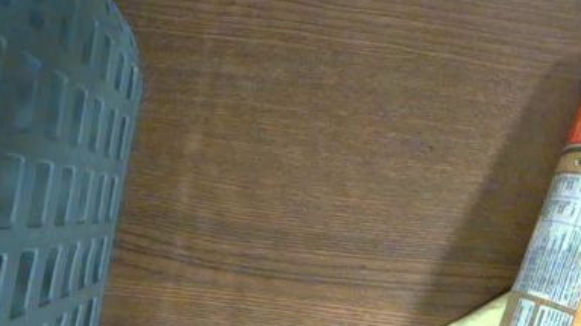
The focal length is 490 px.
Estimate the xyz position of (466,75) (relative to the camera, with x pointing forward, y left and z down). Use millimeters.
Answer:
(345, -125, -62)

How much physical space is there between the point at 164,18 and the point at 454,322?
295mm

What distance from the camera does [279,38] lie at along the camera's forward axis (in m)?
0.358

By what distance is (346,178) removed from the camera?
13.47 inches

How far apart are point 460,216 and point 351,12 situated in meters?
0.163

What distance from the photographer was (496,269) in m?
0.327

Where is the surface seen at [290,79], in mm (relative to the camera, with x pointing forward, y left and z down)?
(353, -1, -58)

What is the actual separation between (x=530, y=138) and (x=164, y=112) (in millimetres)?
258

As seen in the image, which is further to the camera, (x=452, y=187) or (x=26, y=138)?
(x=452, y=187)

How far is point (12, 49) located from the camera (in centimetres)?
18.5

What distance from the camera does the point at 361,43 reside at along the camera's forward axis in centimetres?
35.3

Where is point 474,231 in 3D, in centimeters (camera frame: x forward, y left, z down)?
(33.2, -12.8, 4.7)

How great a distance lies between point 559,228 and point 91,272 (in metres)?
0.286

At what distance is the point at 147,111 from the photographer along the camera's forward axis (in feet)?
1.175

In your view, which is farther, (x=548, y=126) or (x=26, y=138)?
(x=548, y=126)

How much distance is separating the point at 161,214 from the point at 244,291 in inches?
3.12

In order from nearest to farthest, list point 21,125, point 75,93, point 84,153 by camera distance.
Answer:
1. point 21,125
2. point 75,93
3. point 84,153

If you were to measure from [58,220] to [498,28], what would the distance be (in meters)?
0.306

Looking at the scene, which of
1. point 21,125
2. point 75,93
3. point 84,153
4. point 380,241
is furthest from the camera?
point 380,241

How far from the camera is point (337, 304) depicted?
0.332 m

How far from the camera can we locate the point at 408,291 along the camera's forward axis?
33.0 centimetres

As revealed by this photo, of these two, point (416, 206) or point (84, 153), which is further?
point (416, 206)

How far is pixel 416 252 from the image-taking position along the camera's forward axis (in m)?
0.333
